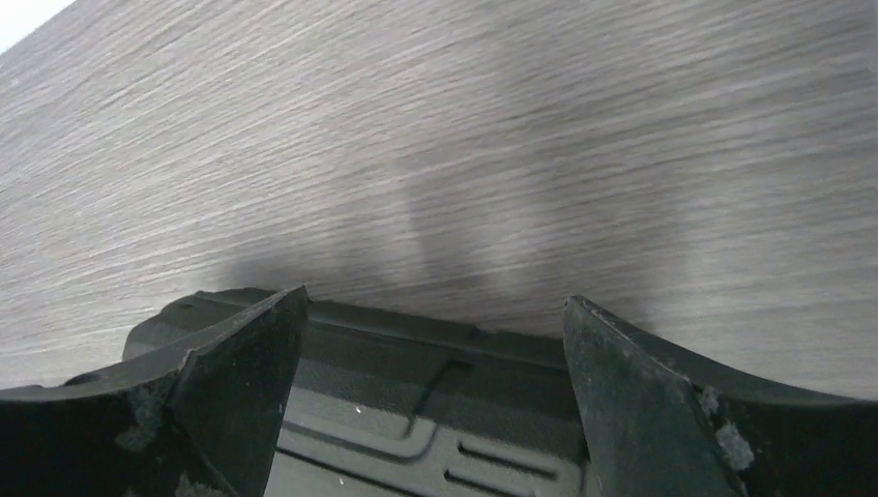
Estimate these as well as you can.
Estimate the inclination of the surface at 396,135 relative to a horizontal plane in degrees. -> 0
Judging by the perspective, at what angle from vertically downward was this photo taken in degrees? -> 27
